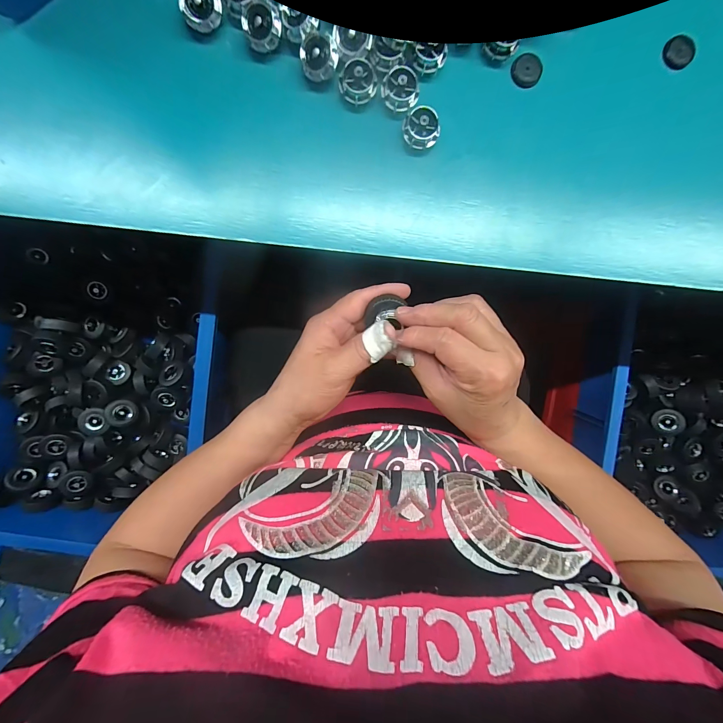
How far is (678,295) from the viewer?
1.586ft

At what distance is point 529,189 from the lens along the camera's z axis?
0.24 m

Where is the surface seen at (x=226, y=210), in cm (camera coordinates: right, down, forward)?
(-9.4, -10.5, 23.0)

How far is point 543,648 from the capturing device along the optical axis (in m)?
0.14

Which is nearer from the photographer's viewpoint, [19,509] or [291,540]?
[291,540]

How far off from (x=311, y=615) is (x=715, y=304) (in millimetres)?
656

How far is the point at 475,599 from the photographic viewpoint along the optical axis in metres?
0.16

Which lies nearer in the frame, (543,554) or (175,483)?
(543,554)

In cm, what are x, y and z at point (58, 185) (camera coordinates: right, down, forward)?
(-20.6, -11.9, 22.4)

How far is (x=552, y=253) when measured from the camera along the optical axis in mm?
243

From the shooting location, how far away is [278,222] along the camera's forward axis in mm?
232

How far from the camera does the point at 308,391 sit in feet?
0.80

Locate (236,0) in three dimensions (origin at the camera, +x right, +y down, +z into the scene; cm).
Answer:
(-8.1, -23.6, 21.5)

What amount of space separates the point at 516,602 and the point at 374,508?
84 mm

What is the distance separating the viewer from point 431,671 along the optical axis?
131 mm

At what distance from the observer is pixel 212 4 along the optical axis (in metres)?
0.21

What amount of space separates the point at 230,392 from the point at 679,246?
458 millimetres

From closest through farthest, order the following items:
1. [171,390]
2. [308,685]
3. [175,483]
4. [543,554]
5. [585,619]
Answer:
[308,685] → [585,619] → [543,554] → [175,483] → [171,390]

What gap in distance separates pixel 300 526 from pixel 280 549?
1.5 cm

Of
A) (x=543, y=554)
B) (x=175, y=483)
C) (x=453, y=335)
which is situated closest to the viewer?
(x=543, y=554)

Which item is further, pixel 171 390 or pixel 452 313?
pixel 171 390

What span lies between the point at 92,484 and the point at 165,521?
0.30m

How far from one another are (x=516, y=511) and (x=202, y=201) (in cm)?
28.9
